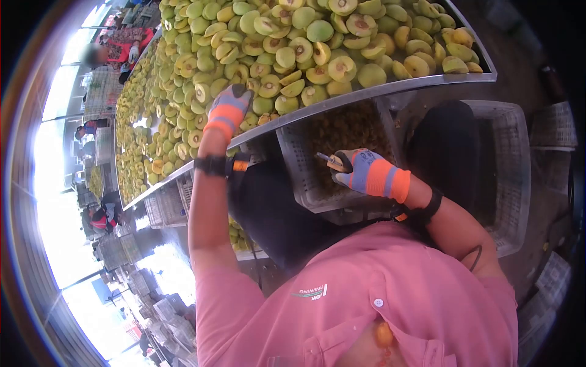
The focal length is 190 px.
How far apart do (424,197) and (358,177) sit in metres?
0.12

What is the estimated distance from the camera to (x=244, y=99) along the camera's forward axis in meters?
0.32

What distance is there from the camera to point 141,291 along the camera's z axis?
3.10 meters

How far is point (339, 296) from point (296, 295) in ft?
0.20

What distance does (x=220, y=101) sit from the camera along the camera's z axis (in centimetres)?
30.7

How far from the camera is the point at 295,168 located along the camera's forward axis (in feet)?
2.08

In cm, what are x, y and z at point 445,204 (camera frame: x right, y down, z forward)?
(24.4, 1.6, 23.8)

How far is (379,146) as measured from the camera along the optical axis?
0.70 meters

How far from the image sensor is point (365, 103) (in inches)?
25.72

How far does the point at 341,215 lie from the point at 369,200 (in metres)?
0.32

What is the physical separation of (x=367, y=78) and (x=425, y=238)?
0.34m

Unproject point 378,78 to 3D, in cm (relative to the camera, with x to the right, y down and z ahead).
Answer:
(16.5, -23.5, 30.4)

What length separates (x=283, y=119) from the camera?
392mm

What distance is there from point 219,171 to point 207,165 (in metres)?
0.03

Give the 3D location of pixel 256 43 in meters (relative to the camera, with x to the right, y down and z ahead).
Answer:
(-0.102, -0.378, 0.350)

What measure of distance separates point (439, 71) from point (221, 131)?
0.47 meters

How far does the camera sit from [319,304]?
199 millimetres

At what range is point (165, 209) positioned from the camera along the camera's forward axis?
3.680ft
